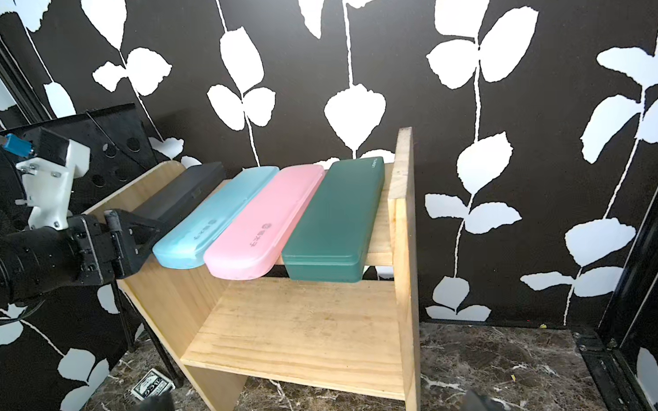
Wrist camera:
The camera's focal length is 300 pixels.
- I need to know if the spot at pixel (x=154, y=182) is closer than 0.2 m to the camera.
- nope
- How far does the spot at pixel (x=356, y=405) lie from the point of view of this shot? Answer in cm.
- 57.0 cm
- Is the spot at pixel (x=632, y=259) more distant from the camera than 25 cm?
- yep
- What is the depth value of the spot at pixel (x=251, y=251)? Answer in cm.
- 27.3 cm
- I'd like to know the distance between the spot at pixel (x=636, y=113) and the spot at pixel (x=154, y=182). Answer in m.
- 0.724 m
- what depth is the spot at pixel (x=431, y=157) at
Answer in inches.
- 22.2 in
